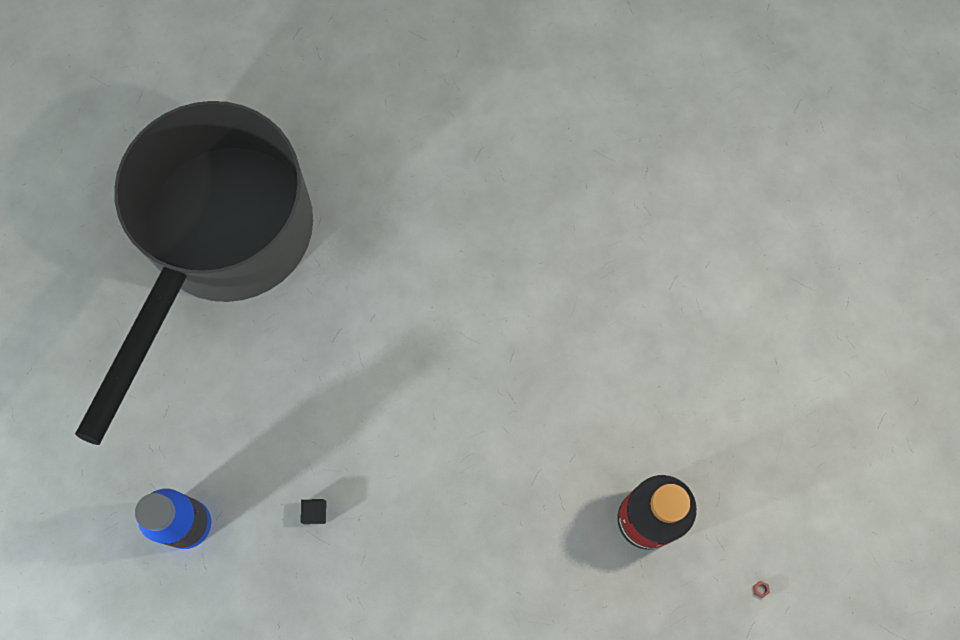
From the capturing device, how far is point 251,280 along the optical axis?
1027 millimetres

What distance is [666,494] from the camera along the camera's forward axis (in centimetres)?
88.8

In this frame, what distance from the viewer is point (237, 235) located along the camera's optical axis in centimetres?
108.5

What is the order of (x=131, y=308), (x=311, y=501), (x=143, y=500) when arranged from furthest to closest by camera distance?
(x=131, y=308), (x=311, y=501), (x=143, y=500)

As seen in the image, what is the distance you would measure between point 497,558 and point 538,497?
0.221 ft

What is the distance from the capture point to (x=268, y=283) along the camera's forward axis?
105.6cm

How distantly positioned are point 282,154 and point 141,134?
0.13 m

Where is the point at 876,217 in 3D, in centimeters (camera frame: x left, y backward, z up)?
(-39.5, -109.4, 10.2)

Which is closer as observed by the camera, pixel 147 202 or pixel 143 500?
pixel 143 500

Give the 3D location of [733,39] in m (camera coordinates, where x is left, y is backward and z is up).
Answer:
(-0.265, -1.149, 0.294)

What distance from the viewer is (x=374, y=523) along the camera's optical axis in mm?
1012

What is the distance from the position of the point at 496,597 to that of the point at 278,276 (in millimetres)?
366

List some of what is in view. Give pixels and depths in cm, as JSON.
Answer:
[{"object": "pot", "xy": [203, 218], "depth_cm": 109.0}]

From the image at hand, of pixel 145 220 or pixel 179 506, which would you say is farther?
pixel 145 220

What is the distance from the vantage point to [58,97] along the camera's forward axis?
113.1 centimetres

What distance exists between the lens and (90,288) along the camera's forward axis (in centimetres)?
107.4

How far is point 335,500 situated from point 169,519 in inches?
6.46

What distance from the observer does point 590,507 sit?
3.333ft
